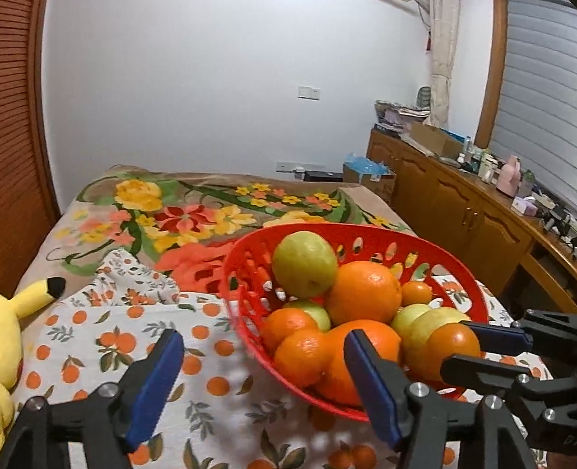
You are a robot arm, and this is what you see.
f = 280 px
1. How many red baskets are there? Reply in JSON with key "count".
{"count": 1}
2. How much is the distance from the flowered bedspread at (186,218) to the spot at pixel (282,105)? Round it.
I get 53 inches.
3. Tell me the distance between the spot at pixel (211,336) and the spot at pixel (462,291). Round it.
My estimate is 16 inches.
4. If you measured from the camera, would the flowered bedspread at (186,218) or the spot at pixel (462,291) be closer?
the spot at pixel (462,291)
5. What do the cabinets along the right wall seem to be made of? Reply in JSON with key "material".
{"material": "wood"}
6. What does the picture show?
A red basket of orange and green fruit sits on flowery fabric in a room, with black and grey-blue gripper parts in the foreground and wooden cabinets behind.
